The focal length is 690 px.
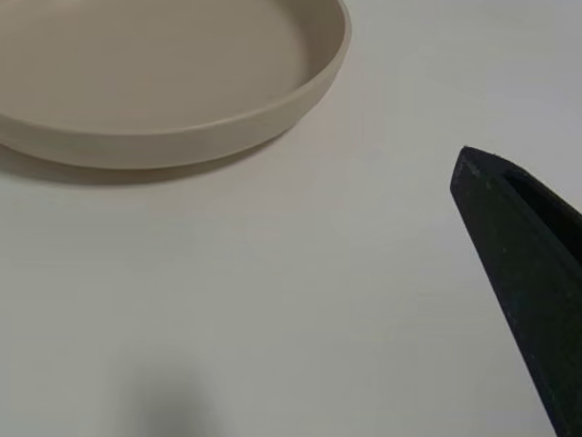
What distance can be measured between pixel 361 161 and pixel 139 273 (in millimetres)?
117

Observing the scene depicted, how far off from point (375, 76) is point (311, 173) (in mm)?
90

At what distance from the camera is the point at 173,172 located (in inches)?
11.61

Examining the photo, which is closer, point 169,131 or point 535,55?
point 169,131

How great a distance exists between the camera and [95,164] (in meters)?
0.268

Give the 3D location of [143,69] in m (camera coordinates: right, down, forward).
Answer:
(-0.076, -0.077, 0.344)

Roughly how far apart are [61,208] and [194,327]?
78 millimetres

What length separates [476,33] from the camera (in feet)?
1.364

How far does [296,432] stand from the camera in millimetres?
220

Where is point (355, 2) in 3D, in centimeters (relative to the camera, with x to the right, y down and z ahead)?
(3.8, -13.2, 43.2)

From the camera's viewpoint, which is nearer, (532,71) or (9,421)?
(9,421)

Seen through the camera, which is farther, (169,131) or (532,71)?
(532,71)

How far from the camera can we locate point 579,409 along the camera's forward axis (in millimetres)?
98

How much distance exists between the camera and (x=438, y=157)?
327mm

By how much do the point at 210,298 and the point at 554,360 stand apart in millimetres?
162

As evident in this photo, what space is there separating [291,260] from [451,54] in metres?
0.185

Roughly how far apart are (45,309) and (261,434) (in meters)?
0.085

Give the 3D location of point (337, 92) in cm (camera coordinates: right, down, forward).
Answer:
(2.2, -6.4, 35.5)

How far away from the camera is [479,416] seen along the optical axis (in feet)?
0.773

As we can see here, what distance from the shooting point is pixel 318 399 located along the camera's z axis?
0.229 m

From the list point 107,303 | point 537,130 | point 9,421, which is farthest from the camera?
point 537,130

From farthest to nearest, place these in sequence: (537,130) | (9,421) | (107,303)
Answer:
1. (537,130)
2. (107,303)
3. (9,421)

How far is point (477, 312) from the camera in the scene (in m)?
0.266
